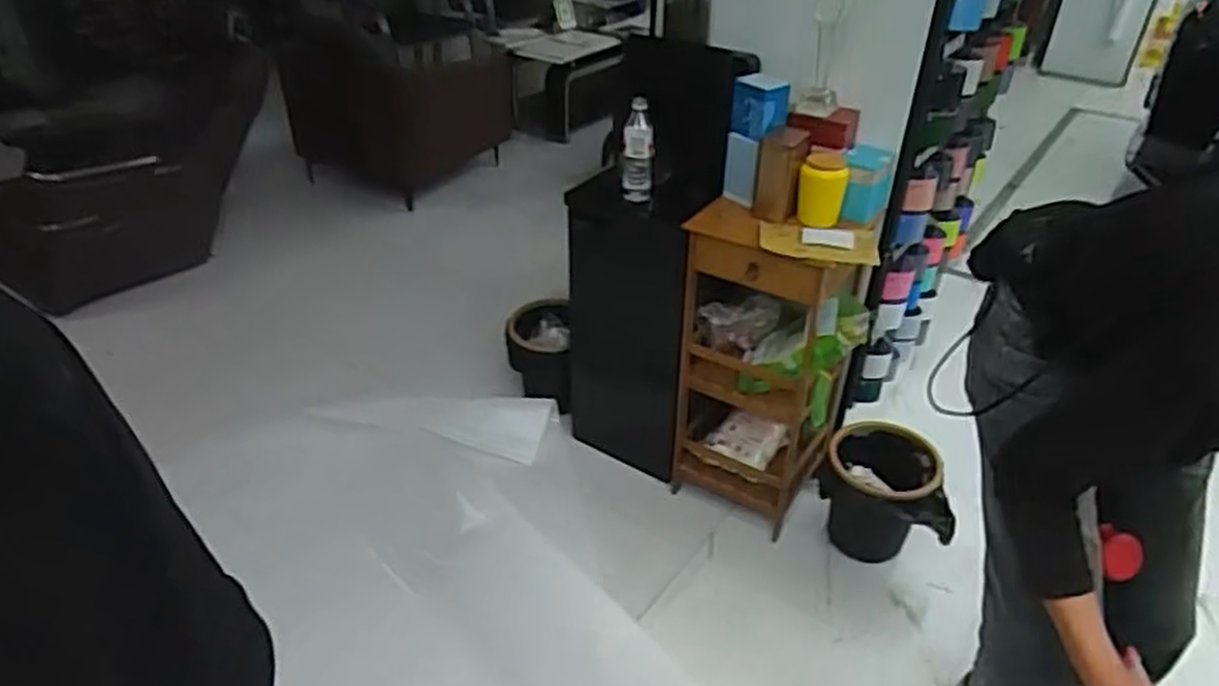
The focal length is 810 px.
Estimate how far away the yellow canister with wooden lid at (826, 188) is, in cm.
161.6
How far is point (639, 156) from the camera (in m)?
1.668
